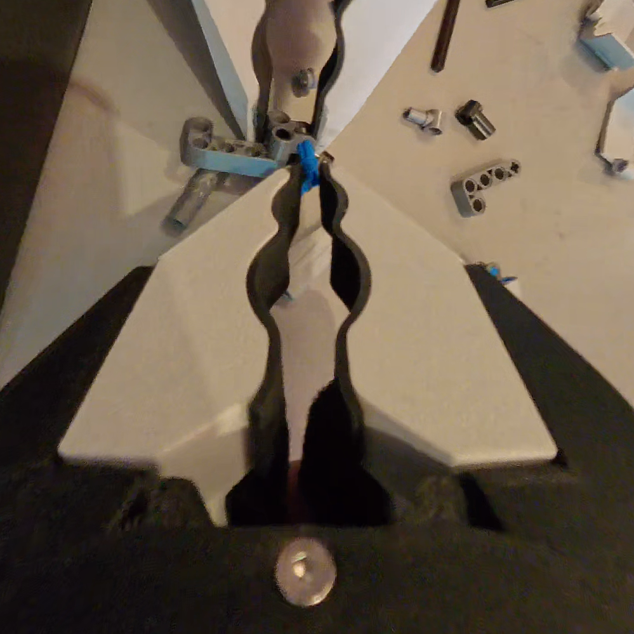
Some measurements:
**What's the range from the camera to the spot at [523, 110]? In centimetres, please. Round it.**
~21 cm

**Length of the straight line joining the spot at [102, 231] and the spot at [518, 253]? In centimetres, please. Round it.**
~16 cm

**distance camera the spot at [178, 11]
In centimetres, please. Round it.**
~15 cm

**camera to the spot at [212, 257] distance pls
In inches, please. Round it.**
~4 in

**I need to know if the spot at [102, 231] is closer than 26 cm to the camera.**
yes

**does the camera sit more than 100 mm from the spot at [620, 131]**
yes

